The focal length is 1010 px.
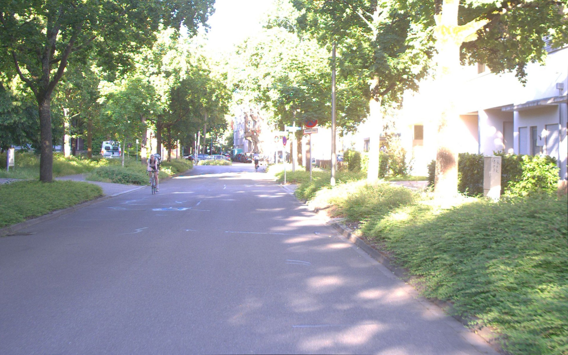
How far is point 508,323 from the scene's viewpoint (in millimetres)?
8755

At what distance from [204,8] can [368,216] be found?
13.1 metres

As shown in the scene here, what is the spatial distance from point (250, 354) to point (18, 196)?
673 inches

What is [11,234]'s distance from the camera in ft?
64.4

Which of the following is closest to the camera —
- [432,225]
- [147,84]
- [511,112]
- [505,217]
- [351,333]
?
[351,333]

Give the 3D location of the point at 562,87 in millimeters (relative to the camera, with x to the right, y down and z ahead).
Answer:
(10256, -3145, 37027)

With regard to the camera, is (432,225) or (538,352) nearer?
(538,352)

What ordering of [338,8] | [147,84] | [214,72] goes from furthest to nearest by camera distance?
[214,72], [147,84], [338,8]

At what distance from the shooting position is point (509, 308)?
8.96 metres

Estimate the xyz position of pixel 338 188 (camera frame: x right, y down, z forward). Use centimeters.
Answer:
(171, 42, 3056)

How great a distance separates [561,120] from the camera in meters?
37.3

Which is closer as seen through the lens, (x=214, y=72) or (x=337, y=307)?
(x=337, y=307)

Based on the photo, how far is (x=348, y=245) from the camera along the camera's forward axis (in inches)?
680

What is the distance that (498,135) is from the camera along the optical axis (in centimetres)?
4870

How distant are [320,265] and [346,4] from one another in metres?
17.4

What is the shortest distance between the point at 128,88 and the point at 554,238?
47.1 m

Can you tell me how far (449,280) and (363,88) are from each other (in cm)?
2307

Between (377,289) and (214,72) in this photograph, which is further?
(214,72)

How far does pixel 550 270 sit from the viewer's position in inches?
379

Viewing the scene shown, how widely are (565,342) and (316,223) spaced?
15794mm

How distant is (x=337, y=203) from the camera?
1101 inches

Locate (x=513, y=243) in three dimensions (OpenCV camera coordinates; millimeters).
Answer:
(2417, 718, 10574)

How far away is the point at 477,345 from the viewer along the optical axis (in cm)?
830
